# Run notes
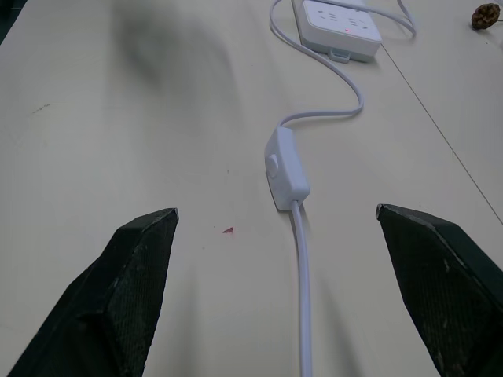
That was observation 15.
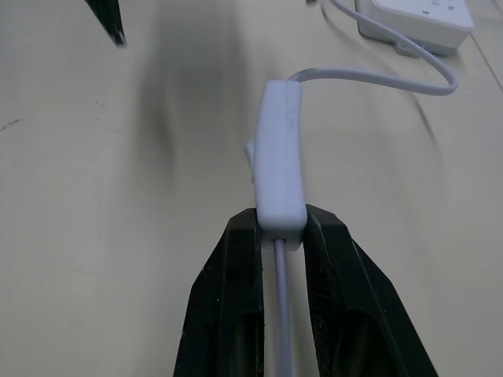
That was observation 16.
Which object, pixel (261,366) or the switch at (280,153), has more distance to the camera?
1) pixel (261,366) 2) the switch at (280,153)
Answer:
2
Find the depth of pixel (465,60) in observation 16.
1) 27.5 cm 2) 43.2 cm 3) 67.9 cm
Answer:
1
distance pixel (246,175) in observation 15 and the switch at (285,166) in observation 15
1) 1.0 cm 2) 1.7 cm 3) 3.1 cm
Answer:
3
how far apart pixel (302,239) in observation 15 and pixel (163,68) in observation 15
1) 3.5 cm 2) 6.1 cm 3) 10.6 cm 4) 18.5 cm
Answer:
4
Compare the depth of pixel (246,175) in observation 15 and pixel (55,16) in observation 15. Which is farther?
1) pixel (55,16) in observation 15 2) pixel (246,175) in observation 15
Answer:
1
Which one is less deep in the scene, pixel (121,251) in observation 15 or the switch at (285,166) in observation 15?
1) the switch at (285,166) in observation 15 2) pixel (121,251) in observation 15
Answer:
2
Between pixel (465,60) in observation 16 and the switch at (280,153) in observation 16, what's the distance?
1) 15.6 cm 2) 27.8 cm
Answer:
2
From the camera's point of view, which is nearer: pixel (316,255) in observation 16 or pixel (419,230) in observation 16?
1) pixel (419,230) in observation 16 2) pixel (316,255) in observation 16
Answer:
2
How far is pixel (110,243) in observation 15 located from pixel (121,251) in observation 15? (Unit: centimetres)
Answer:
0.5 cm.
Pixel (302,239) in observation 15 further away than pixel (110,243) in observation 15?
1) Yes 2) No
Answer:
1
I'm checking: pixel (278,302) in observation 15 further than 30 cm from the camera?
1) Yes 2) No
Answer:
2
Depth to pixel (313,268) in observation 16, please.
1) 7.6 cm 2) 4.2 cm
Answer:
1
